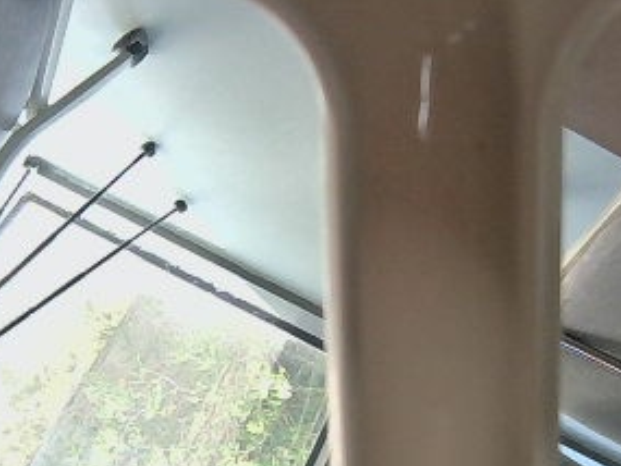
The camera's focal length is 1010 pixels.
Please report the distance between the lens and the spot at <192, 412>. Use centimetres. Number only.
214

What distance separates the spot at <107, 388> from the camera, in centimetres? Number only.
208

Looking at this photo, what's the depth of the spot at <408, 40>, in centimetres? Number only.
13

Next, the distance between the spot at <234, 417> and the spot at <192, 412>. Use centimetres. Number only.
9

